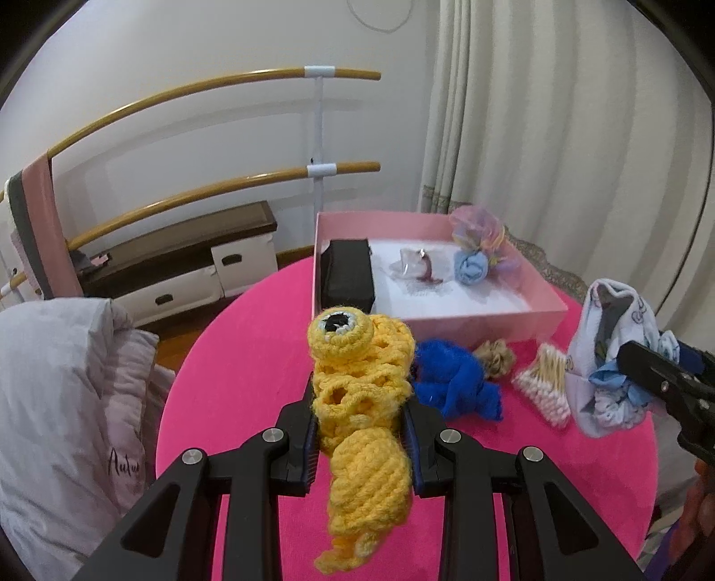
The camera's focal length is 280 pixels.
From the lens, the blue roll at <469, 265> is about thirty-seven centimetres away.
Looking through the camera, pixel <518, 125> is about ninety centimetres away.
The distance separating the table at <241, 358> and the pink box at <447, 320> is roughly twenty-one centimetres.
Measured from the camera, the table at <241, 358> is twenty-eight centimetres away.
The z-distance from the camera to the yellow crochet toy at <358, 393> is nine centimetres.
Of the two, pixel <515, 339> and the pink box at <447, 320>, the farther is pixel <515, 339>.
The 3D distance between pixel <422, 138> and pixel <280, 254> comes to one hundred twenty-one centimetres.
